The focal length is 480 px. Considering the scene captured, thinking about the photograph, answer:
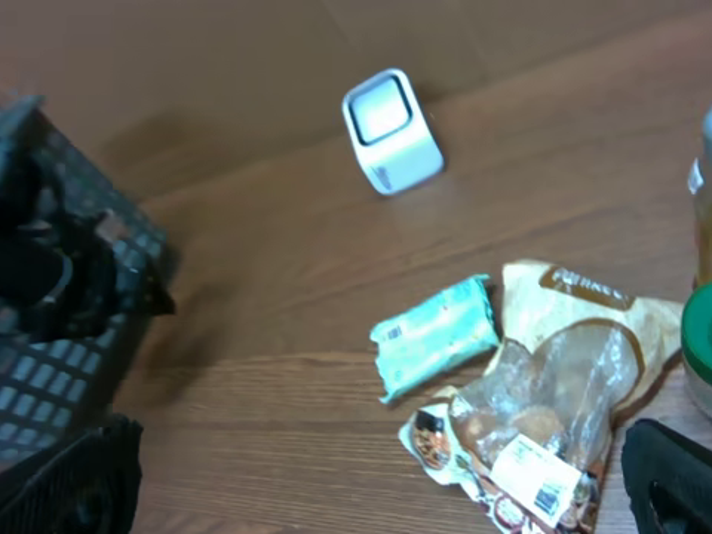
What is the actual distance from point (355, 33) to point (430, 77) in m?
0.113

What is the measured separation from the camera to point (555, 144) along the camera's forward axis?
0.490 m

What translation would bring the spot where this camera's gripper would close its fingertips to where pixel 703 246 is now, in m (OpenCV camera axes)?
(0.202, -0.046, 0.177)

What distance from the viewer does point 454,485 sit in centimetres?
35.4

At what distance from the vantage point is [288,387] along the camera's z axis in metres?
0.500

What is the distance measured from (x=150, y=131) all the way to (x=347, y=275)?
52.3 cm

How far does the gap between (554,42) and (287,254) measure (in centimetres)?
41.8

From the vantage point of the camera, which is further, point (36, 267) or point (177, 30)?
point (177, 30)

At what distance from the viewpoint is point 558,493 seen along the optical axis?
0.941 ft

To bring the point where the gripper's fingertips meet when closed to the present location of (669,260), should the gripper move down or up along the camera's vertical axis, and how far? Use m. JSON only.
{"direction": "up", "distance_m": 0.040}

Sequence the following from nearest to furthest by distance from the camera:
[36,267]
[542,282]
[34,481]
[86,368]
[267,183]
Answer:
1. [34,481]
2. [542,282]
3. [36,267]
4. [86,368]
5. [267,183]

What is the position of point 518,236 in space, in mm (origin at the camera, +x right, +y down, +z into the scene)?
(156, -29, 451)

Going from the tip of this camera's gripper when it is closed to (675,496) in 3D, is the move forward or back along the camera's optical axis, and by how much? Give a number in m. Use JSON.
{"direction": "back", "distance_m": 0.018}

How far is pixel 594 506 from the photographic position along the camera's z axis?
29.0cm

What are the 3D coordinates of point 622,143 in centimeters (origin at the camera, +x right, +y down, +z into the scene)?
(25.9, -12.0, 44.6)

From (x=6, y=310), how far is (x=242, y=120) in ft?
1.366

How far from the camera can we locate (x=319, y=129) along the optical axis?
29.83 inches

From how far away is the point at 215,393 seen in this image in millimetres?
555

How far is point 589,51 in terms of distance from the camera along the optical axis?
0.544 m

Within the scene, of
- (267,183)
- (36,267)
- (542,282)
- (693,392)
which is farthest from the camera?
(267,183)

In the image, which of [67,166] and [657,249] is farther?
[67,166]

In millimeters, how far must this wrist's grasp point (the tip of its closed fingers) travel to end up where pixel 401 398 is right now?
338

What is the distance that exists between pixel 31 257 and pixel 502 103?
1.709ft

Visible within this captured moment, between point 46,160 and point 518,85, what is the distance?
0.582 m

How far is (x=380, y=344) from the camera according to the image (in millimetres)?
446

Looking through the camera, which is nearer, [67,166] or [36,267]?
[36,267]

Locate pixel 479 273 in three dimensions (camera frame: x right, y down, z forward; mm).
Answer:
(118, 6, 449)
